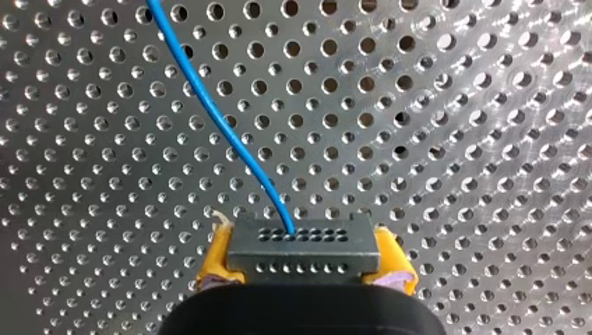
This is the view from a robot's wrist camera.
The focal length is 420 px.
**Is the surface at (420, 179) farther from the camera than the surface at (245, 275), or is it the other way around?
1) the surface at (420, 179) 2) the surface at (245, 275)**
1) the surface at (420, 179)

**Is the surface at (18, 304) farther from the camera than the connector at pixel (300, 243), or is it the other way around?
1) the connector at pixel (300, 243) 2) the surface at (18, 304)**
2) the surface at (18, 304)

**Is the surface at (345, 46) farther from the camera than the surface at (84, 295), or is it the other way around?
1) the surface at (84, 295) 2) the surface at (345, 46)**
1) the surface at (84, 295)

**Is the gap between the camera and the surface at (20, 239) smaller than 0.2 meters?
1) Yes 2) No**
2) No

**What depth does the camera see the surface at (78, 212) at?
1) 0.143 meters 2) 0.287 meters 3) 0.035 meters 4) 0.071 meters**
2) 0.287 meters

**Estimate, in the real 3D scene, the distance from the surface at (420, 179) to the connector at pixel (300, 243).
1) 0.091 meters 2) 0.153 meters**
2) 0.153 meters

